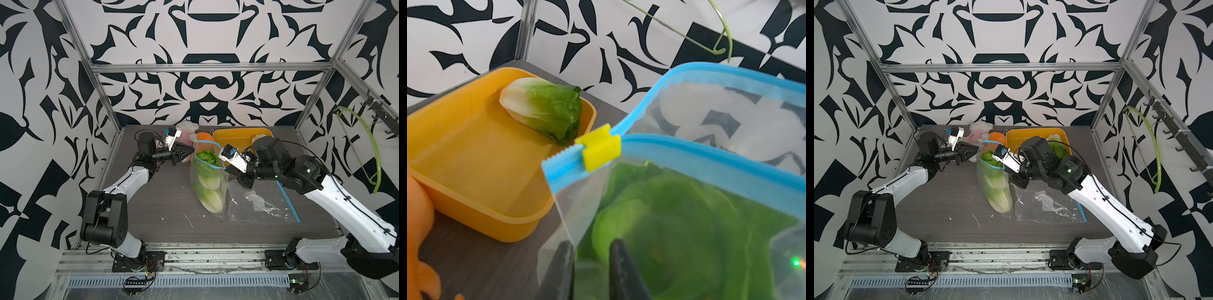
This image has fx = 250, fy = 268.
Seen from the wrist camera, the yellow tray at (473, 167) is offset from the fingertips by 7.5 in left.
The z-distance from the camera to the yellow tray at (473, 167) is 16.1 in.
